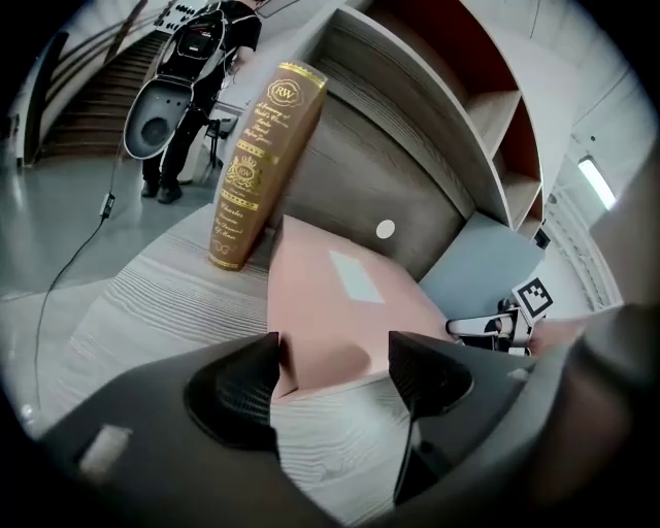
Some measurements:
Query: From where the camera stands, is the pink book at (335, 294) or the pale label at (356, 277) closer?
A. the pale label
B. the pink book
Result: B
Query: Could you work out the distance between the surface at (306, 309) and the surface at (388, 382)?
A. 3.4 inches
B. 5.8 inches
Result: B
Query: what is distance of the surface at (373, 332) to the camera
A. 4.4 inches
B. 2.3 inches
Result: A
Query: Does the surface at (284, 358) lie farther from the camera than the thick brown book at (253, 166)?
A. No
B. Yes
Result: A
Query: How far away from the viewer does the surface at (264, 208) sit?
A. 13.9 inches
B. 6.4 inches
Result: B
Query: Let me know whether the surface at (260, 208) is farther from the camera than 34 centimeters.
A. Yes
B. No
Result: B
